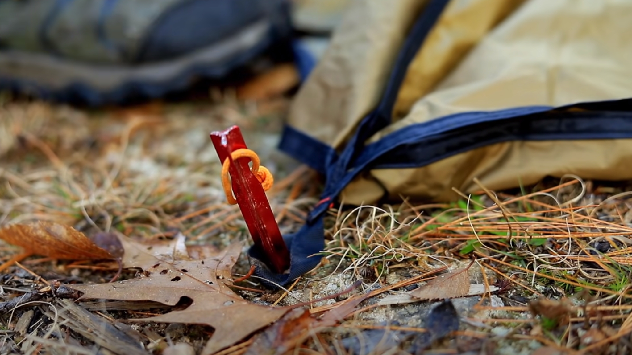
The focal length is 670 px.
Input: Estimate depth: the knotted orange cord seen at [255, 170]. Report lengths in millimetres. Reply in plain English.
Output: The range from the camera to the knotted orange cord seen at [255, 170] is 361 mm.
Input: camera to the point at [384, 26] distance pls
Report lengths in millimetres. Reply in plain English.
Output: The point at [384, 26] has a depth from the camera of 505 mm.
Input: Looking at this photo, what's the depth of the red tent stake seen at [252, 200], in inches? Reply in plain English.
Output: From the lens, the red tent stake seen at [252, 200] is about 14 in away.
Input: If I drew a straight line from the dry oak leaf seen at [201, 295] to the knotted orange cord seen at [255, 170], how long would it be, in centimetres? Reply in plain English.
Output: In the real scene, the dry oak leaf seen at [201, 295] and the knotted orange cord seen at [255, 170] are separated by 7 cm, point to point.
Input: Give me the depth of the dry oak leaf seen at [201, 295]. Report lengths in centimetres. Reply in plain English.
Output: From the lens, the dry oak leaf seen at [201, 295] is about 36 cm away.
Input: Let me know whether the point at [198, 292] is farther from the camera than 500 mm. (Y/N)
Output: N
